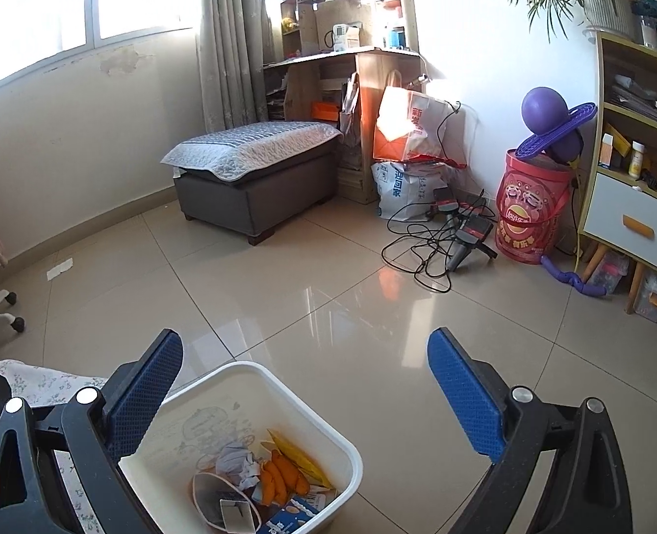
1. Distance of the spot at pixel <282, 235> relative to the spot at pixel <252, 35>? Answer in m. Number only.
1.195
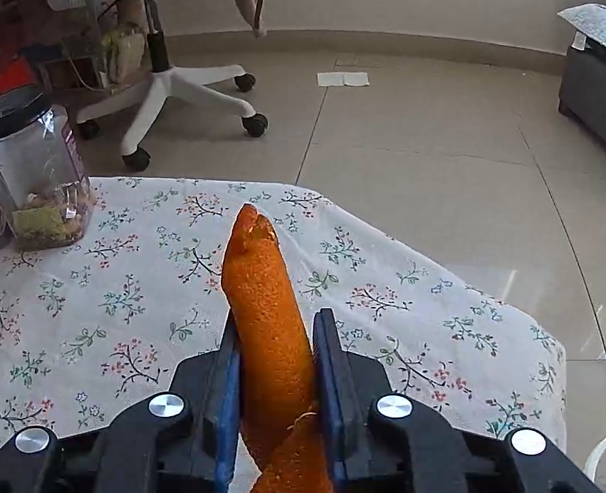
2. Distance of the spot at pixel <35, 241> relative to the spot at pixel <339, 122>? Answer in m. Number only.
0.902
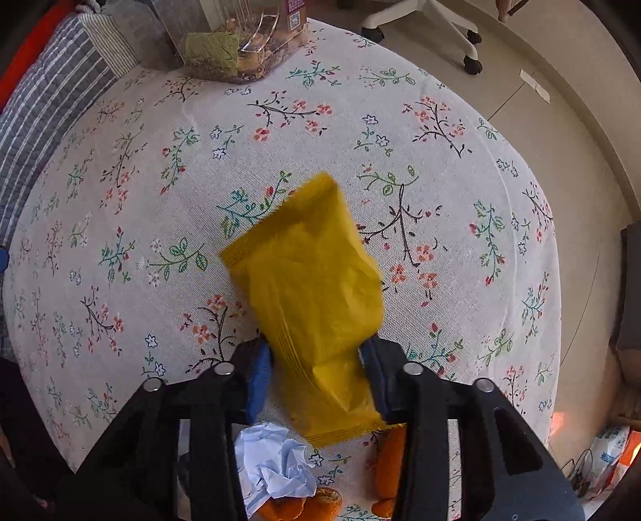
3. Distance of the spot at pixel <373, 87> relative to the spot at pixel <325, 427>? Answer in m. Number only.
0.216
